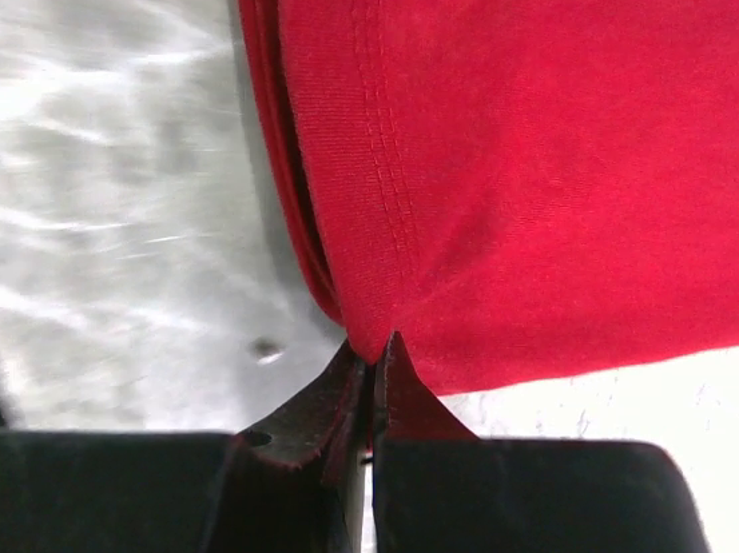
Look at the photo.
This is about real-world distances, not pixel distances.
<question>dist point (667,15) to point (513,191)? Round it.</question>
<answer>Straight line: 6 centimeters.</answer>
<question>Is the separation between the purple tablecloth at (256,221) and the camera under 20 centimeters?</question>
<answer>I'd need a view that shows the purple tablecloth, and this one doesn't.</answer>
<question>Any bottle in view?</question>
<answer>no</answer>
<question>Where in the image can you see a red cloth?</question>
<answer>(556,159)</answer>
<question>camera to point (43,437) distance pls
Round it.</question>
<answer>Looks like 4 centimeters.</answer>
